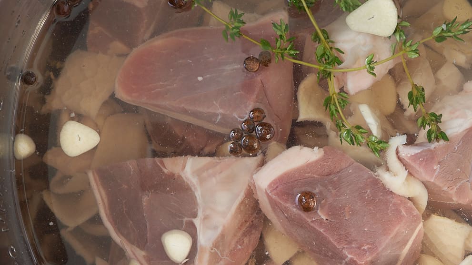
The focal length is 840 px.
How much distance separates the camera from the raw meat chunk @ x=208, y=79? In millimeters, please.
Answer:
316 millimeters.
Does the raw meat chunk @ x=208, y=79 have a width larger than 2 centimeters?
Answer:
Yes.
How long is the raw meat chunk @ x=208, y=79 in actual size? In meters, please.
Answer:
0.064 meters.
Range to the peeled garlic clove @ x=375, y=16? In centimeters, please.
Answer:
31.0 centimeters.
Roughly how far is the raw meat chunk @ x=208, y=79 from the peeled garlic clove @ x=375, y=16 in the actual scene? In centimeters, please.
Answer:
6.7 centimeters.
